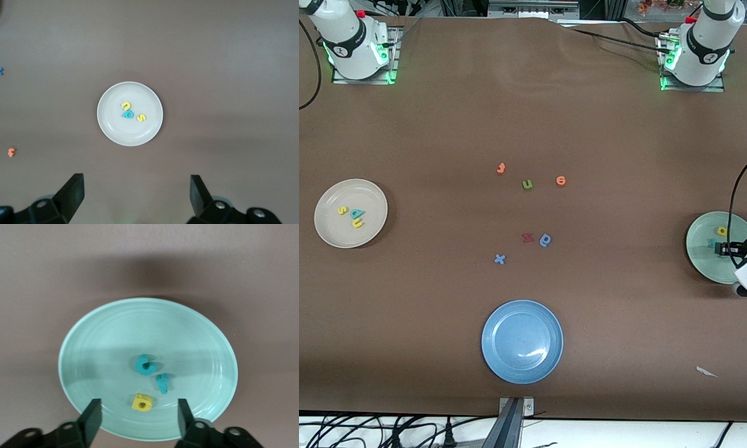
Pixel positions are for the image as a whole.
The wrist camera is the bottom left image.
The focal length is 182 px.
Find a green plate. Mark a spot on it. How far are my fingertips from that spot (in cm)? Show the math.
Where the fingertips would meet: at (139, 406), depth ≈ 16.4 cm
Green plate: at (93, 350), depth ≈ 20.7 cm
Ahead = object depth − fingertip depth = 20.7 − 16.4 = 4.3 cm
Right of the fingertips ≈ -5.5 cm
Down from the fingertips ≈ -4.8 cm
Total distance = √(ahead² + right² + down²) = √(4.3² + (-5.5)² + (-4.8)²) = 8.5 cm
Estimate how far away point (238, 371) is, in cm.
22.1
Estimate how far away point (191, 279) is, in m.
0.18
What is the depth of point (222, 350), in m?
0.19
